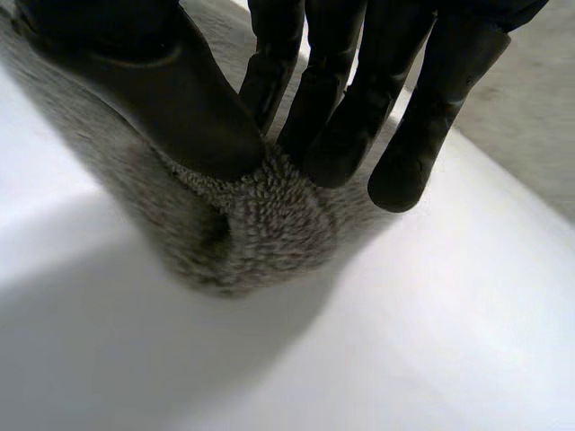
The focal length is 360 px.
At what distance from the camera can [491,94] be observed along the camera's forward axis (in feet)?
1.834

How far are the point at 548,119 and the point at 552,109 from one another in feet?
0.052

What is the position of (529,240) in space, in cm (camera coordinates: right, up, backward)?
(25.0, -2.8, -35.7)

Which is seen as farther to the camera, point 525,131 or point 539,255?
point 525,131

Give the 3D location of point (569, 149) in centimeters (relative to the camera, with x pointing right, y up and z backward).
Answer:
(42.6, 9.5, -52.5)

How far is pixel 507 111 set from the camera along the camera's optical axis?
55.4 cm

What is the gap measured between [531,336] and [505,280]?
4.4 centimetres

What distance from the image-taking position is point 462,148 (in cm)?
51.2

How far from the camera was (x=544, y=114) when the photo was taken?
529mm

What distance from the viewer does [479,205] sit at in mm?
349

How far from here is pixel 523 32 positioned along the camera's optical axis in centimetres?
51.6

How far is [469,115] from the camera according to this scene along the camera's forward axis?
0.584 meters

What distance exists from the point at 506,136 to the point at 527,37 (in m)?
0.145

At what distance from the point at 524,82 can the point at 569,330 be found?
1.404 feet

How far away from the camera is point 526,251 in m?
0.325

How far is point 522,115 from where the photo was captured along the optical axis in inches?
21.43

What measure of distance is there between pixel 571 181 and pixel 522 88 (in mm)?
161

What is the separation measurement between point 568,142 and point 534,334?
17.20 inches

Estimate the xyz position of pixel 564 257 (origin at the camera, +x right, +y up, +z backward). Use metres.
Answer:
(0.305, -0.049, -0.381)
